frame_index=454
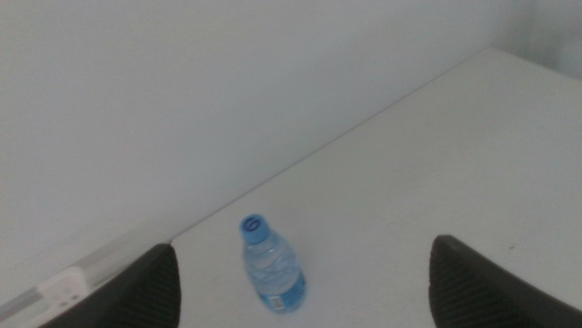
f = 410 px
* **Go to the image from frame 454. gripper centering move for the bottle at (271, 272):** Left by 1 inch; down by 9 inches
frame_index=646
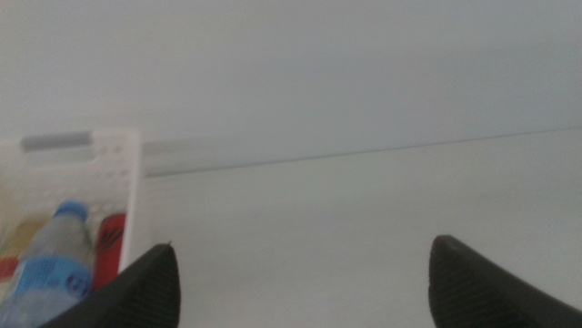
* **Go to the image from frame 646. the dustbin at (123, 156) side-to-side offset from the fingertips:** Left by 8 inches
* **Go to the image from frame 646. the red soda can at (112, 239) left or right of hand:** Left
